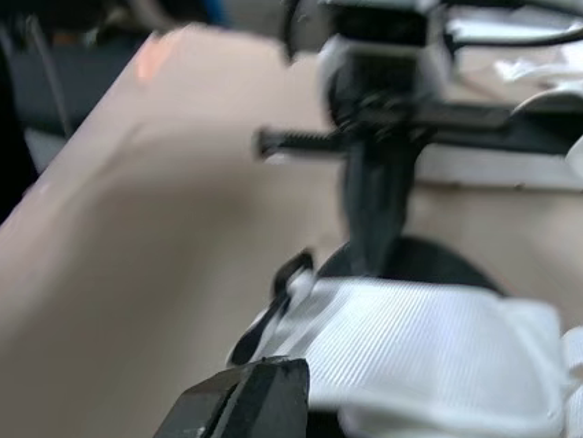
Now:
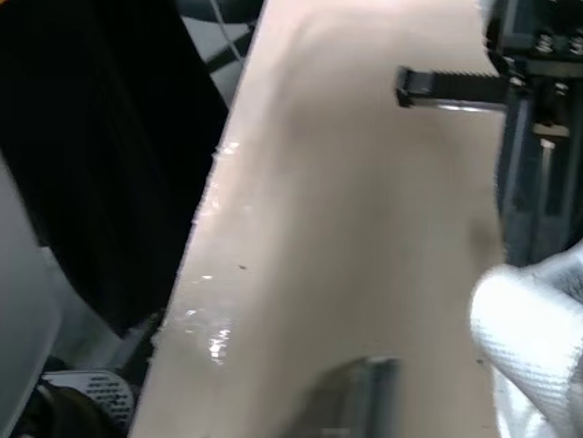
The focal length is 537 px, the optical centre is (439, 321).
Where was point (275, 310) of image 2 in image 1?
[68, 305]
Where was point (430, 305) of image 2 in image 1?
[216, 308]
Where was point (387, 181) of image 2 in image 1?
[196, 226]
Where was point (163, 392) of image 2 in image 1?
out of view
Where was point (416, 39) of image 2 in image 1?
[241, 137]
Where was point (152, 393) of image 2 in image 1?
out of view
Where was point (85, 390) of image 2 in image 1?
out of view
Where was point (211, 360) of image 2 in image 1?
out of view
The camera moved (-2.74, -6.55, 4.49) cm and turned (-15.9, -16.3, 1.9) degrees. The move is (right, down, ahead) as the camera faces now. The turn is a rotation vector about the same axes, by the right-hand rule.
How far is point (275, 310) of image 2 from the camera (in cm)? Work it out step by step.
In image 1: (68, 305)
Lens distortion: small
With the camera's turn undone = (68, 305) rotated by (15.9, 16.3, -1.9) degrees = (249, 172)
Parallax in y = 172 - 310 = -138 px
Pixels from centre = 172 - 321 = -149 px
Depth = (focal length × move down - pixels from centre × move ahead) / parallax = (537 × (-6.55) - (-149) × 4.49) / (-138) = (-3517.35 - (-669.01)) / (-138) = -2848.34 / (-138) = 20.6 cm
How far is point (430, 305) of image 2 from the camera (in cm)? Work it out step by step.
In image 1: (216, 308)
Lens distortion: small
With the camera's turn undone = (216, 308) rotated by (15.9, 16.3, -1.9) degrees = (373, 165)
Parallax in y = 165 - 305 = -140 px
Pixels from centre = 165 - 321 = -156 px
Depth = (focal length × move down - pixels from centre × move ahead) / parallax = (537 × (-6.55) - (-156) × 4.49) / (-140) = (-3517.35 - (-700.44)) / (-140) = -2816.91 / (-140) = 20.1 cm
